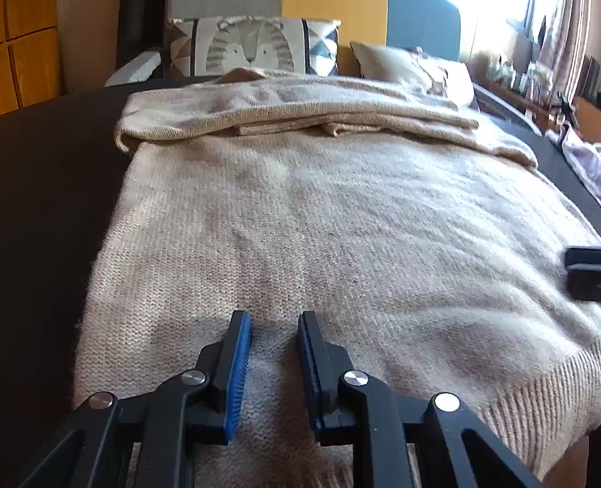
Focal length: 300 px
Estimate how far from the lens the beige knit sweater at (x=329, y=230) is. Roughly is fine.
16 centimeters.
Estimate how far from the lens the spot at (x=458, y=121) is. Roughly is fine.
30 centimeters.
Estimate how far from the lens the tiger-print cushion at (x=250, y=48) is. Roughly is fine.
72 centimeters.
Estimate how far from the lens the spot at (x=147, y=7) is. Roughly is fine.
69 centimeters.
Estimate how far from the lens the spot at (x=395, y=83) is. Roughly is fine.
81 centimeters.
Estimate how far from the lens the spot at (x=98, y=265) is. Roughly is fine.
12 centimeters.
